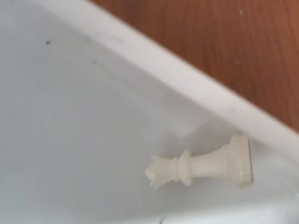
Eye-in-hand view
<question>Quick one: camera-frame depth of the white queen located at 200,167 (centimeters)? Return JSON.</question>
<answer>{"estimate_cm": 12.0}</answer>
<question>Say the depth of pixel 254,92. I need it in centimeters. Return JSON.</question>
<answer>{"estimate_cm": 12.7}</answer>
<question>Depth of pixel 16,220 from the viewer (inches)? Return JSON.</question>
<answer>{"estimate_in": 6.0}</answer>
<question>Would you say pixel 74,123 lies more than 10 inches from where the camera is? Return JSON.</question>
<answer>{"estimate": false}</answer>
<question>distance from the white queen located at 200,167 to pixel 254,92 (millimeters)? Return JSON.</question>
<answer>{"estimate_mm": 38}</answer>
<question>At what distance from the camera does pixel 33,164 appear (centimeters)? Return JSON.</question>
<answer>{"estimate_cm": 14.8}</answer>
